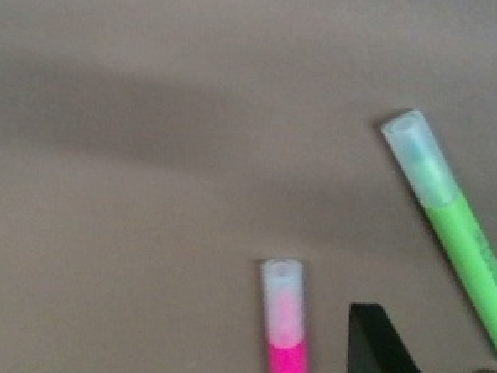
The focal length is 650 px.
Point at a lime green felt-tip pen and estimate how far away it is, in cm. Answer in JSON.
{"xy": [407, 133], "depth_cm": 24.2}
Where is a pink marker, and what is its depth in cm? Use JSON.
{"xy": [284, 308], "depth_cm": 27.8}
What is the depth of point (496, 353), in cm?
28.2
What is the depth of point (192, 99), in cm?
25.1
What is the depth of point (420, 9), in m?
0.23
